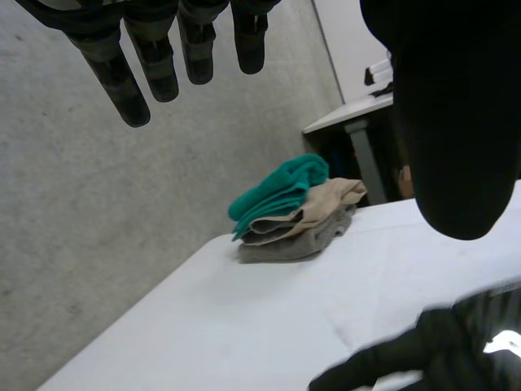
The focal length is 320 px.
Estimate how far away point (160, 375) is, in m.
0.44
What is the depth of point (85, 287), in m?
0.64
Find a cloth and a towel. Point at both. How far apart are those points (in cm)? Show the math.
Cloth: at (337, 191), depth ≈ 65.3 cm
Towel: at (281, 193), depth ≈ 60.4 cm
Offset across the image ≈ 11.8 cm
Depth offset = 65.3 - 60.4 = 4.9 cm
Straight-line distance = √(offset across the image² + depth offset²) = √(11.8² + 4.9²) = 12.8 cm
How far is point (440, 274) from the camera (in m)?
0.42
